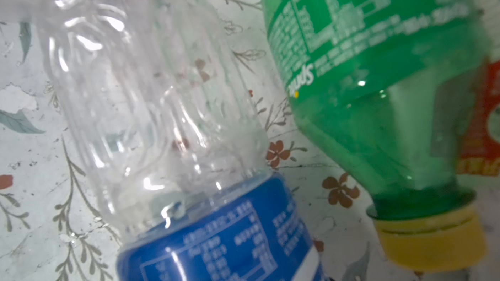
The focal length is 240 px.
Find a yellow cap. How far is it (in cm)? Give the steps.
Pixel: (439, 243)
Edge pixels: (427, 217), (436, 271)
Size in the image = √((436 - 427)² + (271 - 217)²) = 55 px
Physical size ≈ 1.7 cm
Distance = focal length × physical size / size in the image = 240 × 1.7 / 55 = 7.4 cm
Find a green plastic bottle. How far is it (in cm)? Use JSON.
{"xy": [380, 43], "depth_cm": 6.3}
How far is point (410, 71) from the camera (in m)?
0.062
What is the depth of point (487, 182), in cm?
7.5
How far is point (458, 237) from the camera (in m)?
0.071
